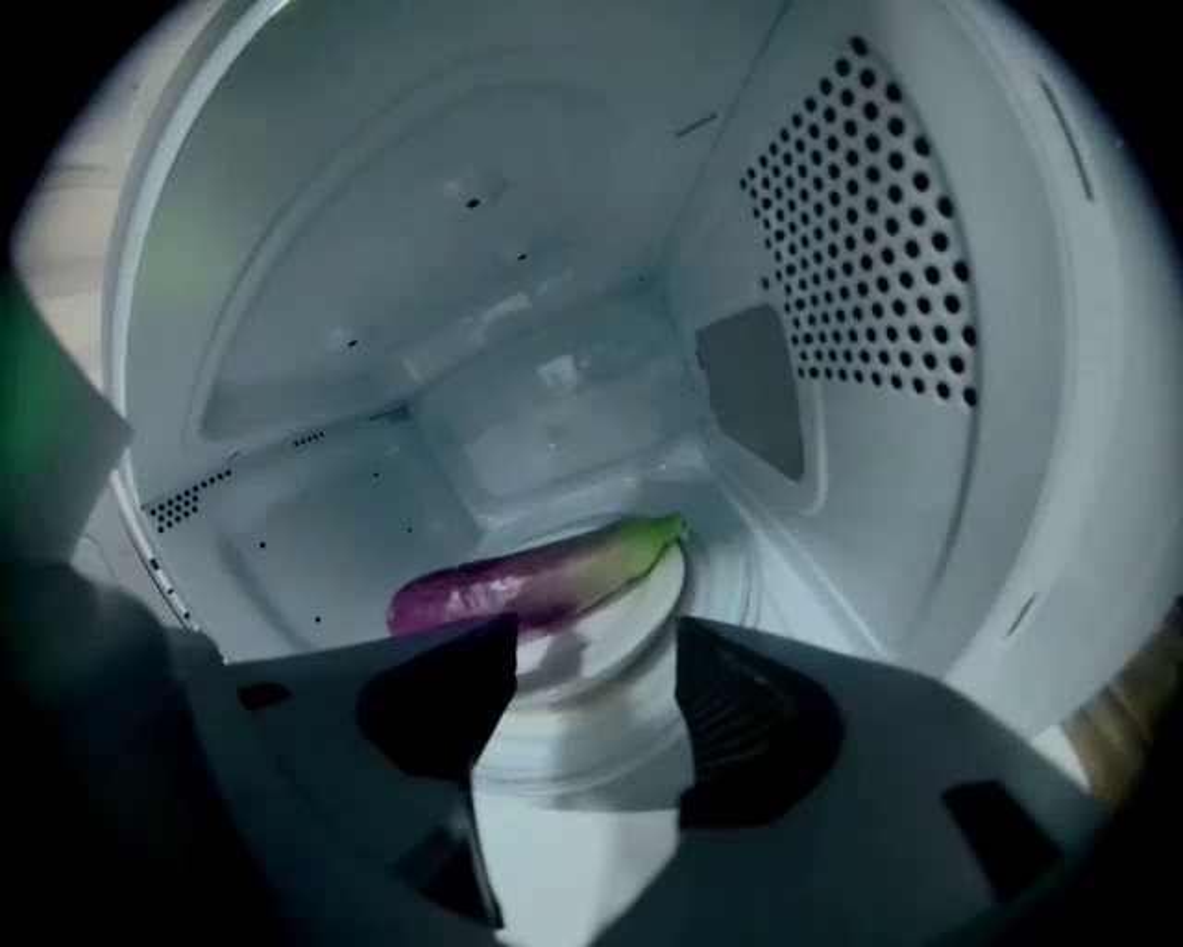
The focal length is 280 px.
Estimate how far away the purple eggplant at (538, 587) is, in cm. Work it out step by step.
Physical size ≈ 3.9 cm
Edges: (528, 549), (549, 628)
Size in the image = √((549 − 528)² + (628 − 549)²) = 82 px
Distance from the camera = focal length × physical size ÷ size in the image = 280 × 3.9 ÷ 82 = 13.3 cm
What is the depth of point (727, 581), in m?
0.129
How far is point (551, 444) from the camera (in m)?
0.268
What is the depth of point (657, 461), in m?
0.263
